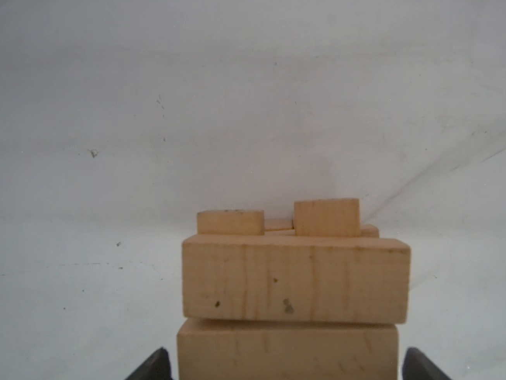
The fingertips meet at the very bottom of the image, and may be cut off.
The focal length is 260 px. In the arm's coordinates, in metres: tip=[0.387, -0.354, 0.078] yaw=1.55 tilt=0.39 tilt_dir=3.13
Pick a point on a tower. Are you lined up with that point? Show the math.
Tower: pixel (293, 284)
Where the gripper would land: (285, 367)
Error right in the picture: about 0.002 m
Error up in the picture: about 0.031 m
Picture right, in the arm's axes = (cos(yaw), sin(yaw)) = (cos(1.55), sin(1.55)) = (0.021, 1.000)
Picture up, in the arm's axes = (-sin(yaw), cos(yaw)) = (-1.000, 0.021)
Move = error right * picture right + error up * picture up = 0.002 * (0.021, 1.000) + 0.031 * (-1.000, 0.021) = (-0.031, 0.003) m
New position = tip + move = (0.387, -0.354) + (-0.031, 0.003) = (0.356, -0.351) m
Distance to move = sqrt((-0.031)^2 + 0.003^2) = 0.031 m
Lined up (within 0.02 m)? 0.031 >= 0.02, so no
